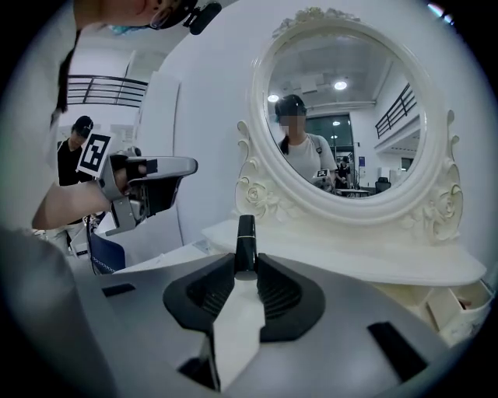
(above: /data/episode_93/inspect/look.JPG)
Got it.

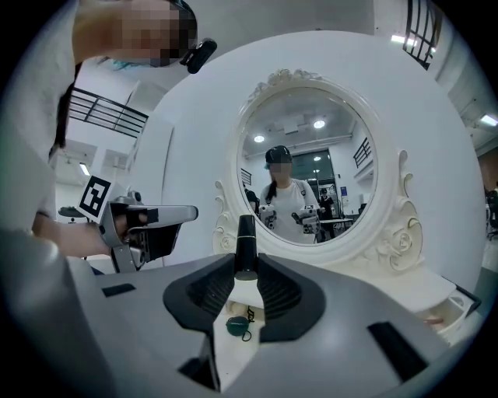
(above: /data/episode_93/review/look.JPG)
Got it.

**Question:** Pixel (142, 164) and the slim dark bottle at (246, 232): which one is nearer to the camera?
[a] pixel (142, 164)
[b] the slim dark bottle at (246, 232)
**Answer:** [b] the slim dark bottle at (246, 232)

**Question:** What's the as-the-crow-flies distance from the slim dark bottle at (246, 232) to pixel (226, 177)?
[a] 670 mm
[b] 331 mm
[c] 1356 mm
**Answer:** [b] 331 mm

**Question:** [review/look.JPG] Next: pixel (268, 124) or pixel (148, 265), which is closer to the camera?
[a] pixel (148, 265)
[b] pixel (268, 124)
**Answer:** [b] pixel (268, 124)

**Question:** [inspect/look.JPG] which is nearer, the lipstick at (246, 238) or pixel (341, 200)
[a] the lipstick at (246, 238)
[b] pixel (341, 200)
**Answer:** [a] the lipstick at (246, 238)

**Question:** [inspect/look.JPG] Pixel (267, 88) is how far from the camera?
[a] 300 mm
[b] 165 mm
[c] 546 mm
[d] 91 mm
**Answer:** [a] 300 mm

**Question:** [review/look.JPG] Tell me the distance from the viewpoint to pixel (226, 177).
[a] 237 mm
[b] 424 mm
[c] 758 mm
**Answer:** [b] 424 mm

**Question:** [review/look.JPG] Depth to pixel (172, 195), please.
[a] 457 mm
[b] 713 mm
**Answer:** [b] 713 mm

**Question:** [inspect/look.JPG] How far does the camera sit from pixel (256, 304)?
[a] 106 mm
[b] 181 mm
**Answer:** [b] 181 mm

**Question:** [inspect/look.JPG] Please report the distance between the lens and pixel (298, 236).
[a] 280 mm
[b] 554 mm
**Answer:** [a] 280 mm

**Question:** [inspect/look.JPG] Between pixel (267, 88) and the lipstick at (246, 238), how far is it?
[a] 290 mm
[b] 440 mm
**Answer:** [b] 440 mm

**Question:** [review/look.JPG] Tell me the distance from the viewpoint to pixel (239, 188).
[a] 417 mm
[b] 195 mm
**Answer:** [a] 417 mm

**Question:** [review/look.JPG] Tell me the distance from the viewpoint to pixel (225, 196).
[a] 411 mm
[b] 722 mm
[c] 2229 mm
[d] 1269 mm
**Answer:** [a] 411 mm

